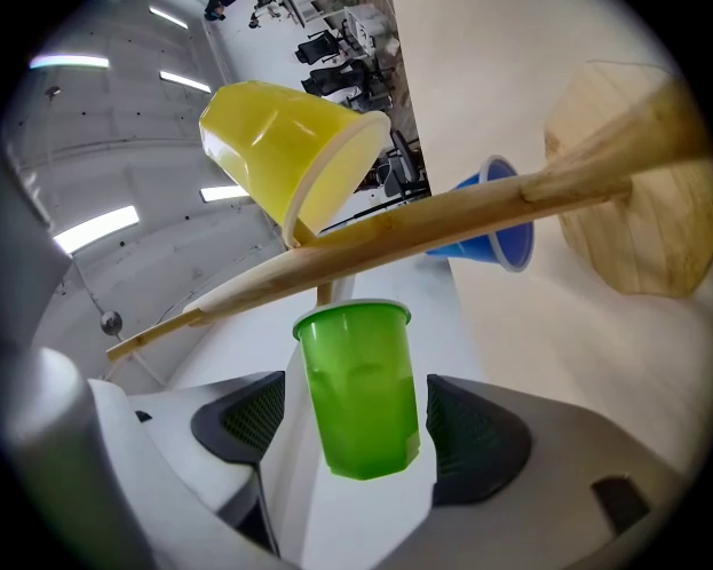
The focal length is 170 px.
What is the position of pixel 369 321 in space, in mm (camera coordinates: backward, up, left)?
(-63, -13, -5)

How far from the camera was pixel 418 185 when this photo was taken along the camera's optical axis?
1.21 meters

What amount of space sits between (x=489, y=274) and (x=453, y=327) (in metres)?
0.48

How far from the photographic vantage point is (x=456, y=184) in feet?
1.02

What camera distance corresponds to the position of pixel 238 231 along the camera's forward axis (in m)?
2.71

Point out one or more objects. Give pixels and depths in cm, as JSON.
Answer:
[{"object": "green cup", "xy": [357, 394], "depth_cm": 5.8}, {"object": "mug tree", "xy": [424, 227], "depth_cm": 5.9}, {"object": "blue cup", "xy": [512, 246], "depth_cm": 7.6}, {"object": "yellow cup", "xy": [288, 147], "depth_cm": 4.6}]

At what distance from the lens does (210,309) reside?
91 mm

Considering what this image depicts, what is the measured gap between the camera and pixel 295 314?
108.3cm

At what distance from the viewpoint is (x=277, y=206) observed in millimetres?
74

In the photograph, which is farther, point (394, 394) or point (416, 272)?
point (416, 272)

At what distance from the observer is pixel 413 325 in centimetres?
82.5

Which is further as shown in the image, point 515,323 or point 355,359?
point 515,323

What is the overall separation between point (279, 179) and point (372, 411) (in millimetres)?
101

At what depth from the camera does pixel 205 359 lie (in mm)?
1088

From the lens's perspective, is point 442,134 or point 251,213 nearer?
point 442,134

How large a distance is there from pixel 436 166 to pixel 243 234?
3.39 metres

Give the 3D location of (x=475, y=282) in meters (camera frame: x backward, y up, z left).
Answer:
(-0.392, 0.008, -0.304)

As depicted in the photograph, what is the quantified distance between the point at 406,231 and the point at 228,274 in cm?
284.9
